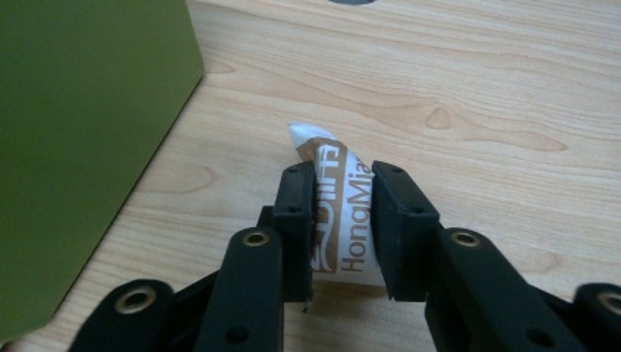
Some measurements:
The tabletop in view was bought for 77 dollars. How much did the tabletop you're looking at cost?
The tabletop cost 77 dollars.
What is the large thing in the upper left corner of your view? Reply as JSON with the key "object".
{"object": "flat green panel or box"}
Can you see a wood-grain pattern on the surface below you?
Yes, the surface below me has a pale wood-grain pattern.
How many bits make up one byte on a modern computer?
Eight bits
Need depth of the spot at (73, 132) from the camera.
about 9.1 cm
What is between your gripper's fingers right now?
A white and brown printed sachet
